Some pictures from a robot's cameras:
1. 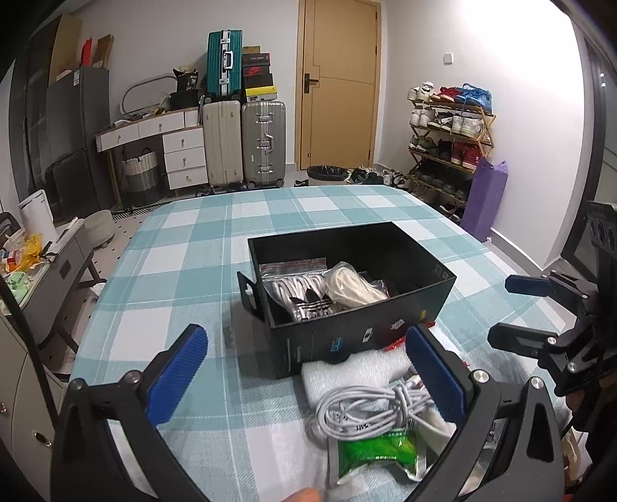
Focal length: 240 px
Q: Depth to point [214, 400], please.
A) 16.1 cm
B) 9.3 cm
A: A)
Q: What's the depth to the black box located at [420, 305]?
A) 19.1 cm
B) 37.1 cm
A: A)
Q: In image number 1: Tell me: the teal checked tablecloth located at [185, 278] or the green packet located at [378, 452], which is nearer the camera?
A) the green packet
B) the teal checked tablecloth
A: A)
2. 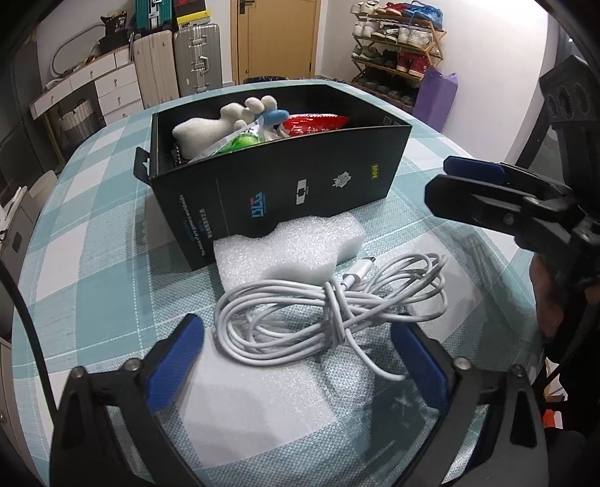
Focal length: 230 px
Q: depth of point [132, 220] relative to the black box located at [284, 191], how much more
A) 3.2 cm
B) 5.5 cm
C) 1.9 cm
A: A)
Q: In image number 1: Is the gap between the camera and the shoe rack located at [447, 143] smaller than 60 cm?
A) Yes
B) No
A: B)
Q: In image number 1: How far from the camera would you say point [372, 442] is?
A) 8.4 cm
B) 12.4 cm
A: B)
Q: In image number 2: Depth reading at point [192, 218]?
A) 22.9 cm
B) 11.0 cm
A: B)
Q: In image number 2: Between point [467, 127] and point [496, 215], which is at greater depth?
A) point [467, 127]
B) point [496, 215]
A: A)
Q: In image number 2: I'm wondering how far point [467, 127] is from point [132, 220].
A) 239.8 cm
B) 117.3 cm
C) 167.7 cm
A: C)
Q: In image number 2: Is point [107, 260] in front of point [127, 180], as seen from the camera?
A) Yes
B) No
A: A)
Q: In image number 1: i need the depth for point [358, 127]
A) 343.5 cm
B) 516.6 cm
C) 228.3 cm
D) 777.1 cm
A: C)
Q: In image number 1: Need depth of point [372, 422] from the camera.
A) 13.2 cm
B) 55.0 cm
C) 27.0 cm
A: A)
